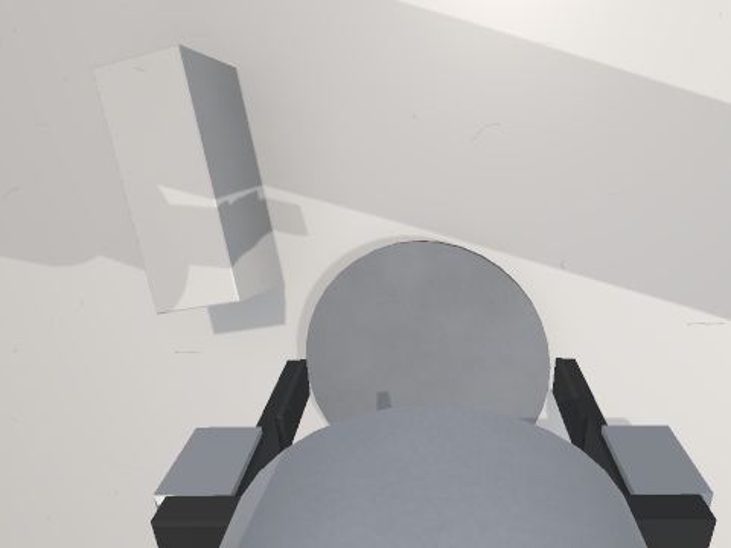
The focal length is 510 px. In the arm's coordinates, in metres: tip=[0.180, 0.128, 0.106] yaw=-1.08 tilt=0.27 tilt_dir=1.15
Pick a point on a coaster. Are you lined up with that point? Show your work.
Coaster: at (427, 335)
Where the gripper would land: (460, 309)
Gap right in the image: about -0.013 m
Gap up in the image: about -0.011 m
Image right, in the arm's axes = (cos(yaw), sin(yaw)) = (cos(-1.08), sin(-1.08)) = (0.471, -0.882)
Image up, in the arm's axes = (-sin(yaw), cos(yaw)) = (0.882, 0.471)
Move = gap right * image right + gap up * image up = -0.013 * (0.471, -0.882) + (-0.011) * (0.882, 0.471) = (-0.016, 0.006) m
Goal = tip + move = (0.180, 0.128) + (-0.016, 0.006) = (0.164, 0.134) m
Length of the move = sqrt((-0.016)^2 + 0.006^2) = 0.017 m
Lined up (within 0.02 m)? 0.017 < 0.02, so yes
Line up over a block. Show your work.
Block: at (189, 177)
Where the gripper would land: (460, 309)
Gap right in the image: about -0.089 m
Gap up in the image: about 0.051 m
Image right, in the arm's axes = (cos(yaw), sin(yaw)) = (cos(-1.08), sin(-1.08)) = (0.471, -0.882)
Image up, in the arm's axes = (-sin(yaw), cos(yaw)) = (0.882, 0.471)
Move = gap right * image right + gap up * image up = -0.089 * (0.471, -0.882) + 0.051 * (0.882, 0.471) = (0.003, 0.103) m
Goal = tip + move = (0.180, 0.128) + (0.003, 0.103) = (0.183, 0.231) m
Length of the move = sqrt(0.003^2 + 0.103^2) = 0.103 m
Lined up to begin with (within 0.02 m)? 0.103 >= 0.02, so no
